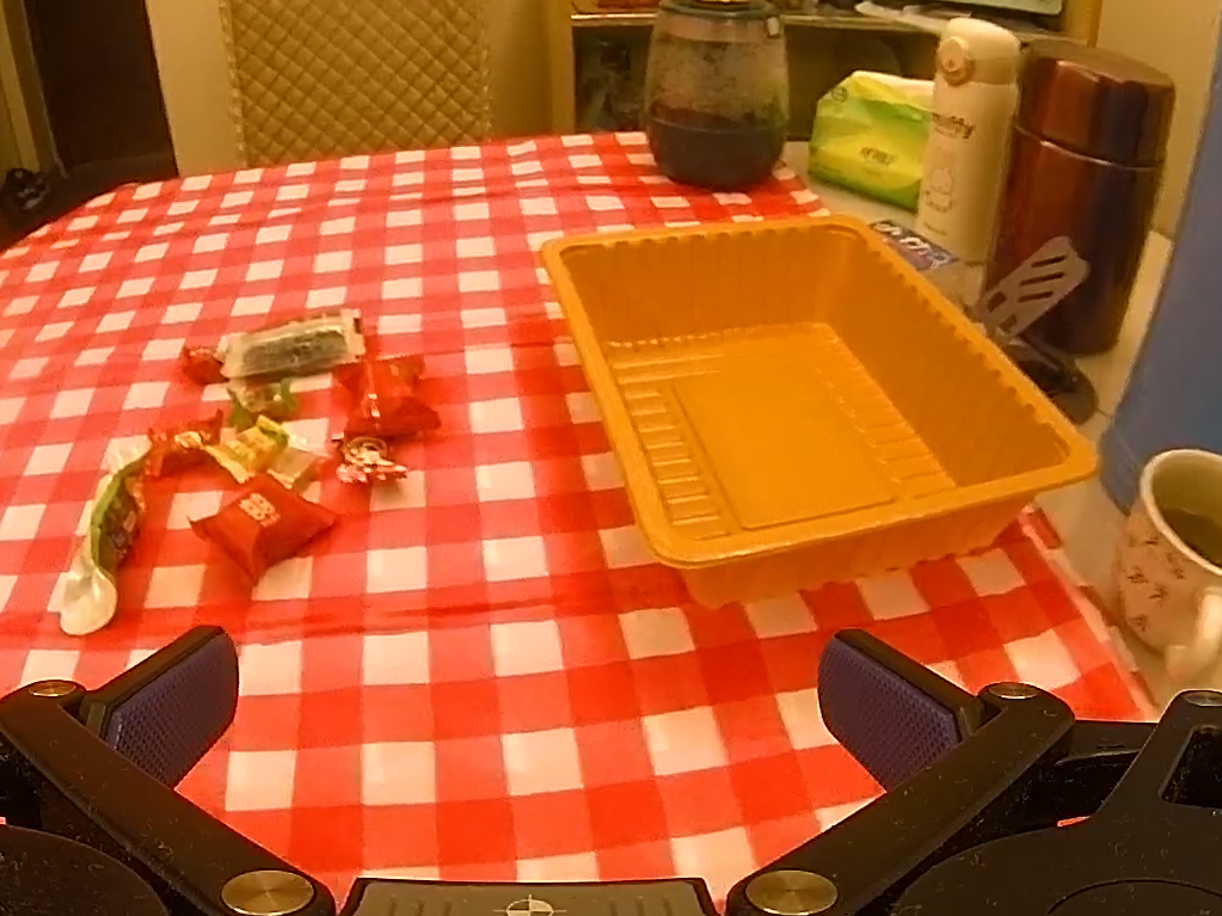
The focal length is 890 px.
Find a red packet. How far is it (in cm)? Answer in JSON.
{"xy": [265, 518], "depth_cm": 39.6}
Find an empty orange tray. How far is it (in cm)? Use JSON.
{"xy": [842, 540], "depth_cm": 31.8}
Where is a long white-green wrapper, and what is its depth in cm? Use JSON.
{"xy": [104, 540], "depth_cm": 39.3}
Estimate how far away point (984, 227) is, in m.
0.601
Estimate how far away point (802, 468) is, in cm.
44.3
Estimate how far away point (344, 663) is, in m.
0.357
